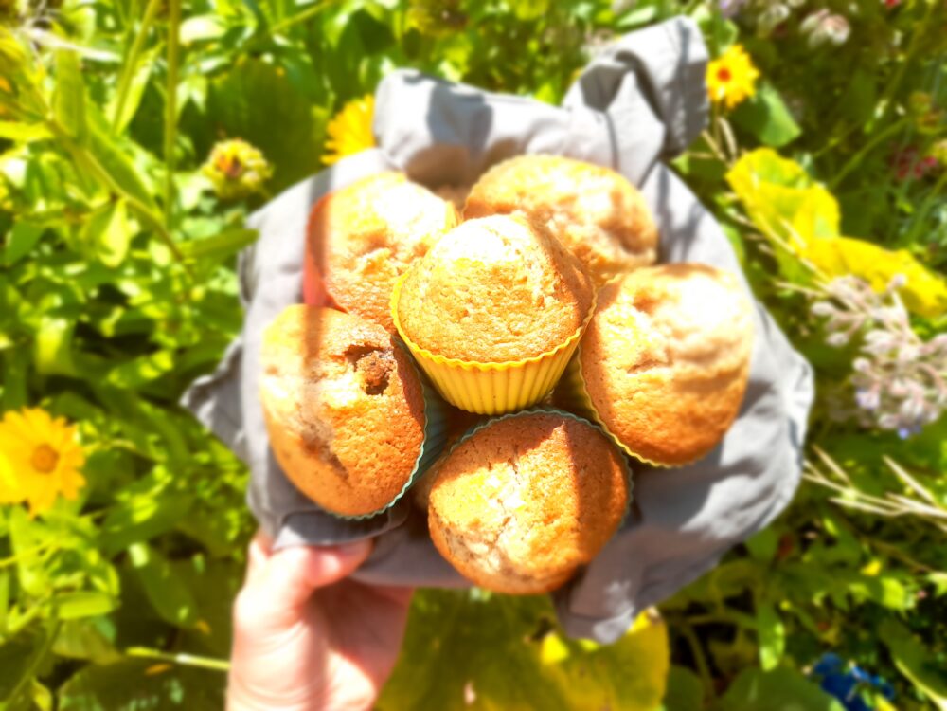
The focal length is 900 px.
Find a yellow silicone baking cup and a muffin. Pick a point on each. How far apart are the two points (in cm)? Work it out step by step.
Yellow silicone baking cup: pixel (491, 375), depth ≈ 27.1 cm
Muffin: pixel (342, 410), depth ≈ 27.9 cm
Offset in the image plane ≈ 4.8 cm
Depth offset = 27.9 − 27.1 = 0.8 cm
Total distance = √(offset in the image plane² + depth offset²) = √(4.8² + 0.8²) = 4.9 cm
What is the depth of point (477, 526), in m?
0.273
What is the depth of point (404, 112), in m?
0.396
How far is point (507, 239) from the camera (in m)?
0.258
